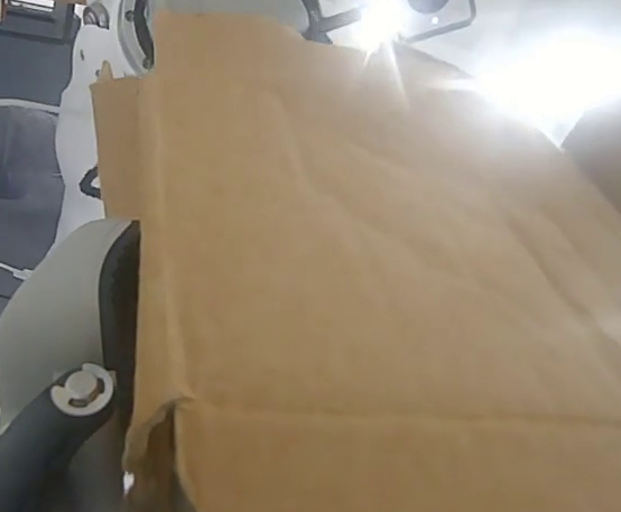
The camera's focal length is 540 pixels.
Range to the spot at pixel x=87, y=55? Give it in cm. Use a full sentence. From the viewpoint of this photo, the spot at pixel x=87, y=55 is 34.5cm away.
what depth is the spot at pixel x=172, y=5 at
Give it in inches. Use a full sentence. The estimated depth of the spot at pixel x=172, y=5 from the camera is 9.1in.
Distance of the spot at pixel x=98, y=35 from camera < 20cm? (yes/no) no
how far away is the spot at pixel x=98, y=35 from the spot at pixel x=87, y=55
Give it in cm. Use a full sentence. distance from the spot at pixel x=87, y=55 to the spot at pixel x=98, y=35 is roughly 2.4cm
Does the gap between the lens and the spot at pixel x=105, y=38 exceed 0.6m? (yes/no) no
